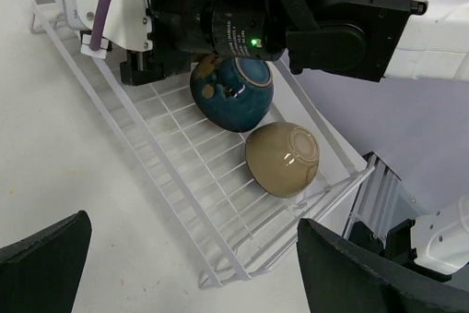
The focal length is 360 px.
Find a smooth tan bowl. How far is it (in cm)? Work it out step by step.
Pixel: (280, 149)
Endpoints: (264, 127), (304, 187)
Size in the image = √((304 - 264)² + (187 - 127)²) = 72 px
Physical size ≈ 9.9 cm
Depth = focal length × physical size / size in the image = 360 × 9.9 / 72 = 49.5 cm
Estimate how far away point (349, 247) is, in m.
0.108
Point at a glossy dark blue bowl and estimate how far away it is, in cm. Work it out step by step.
Pixel: (231, 89)
Endpoints: (192, 92), (272, 97)
Size in the image = √((272 - 192)² + (97 - 92)²) = 80 px
Physical size ≈ 10.9 cm
Depth = focal length × physical size / size in the image = 360 × 10.9 / 80 = 49.0 cm
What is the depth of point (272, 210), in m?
0.551
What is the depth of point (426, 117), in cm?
65.5
